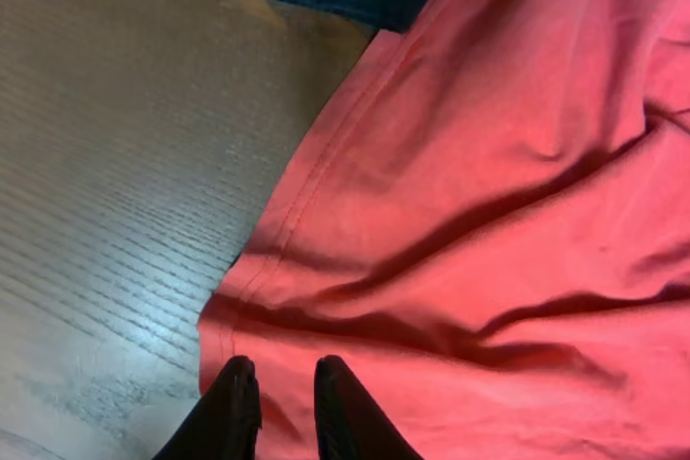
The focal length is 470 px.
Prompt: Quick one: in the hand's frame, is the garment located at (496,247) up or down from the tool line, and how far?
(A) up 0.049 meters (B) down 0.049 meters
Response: B

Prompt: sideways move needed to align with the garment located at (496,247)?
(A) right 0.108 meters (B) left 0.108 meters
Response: A

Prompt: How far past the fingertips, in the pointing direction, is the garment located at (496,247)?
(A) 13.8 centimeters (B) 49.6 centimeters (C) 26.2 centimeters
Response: A

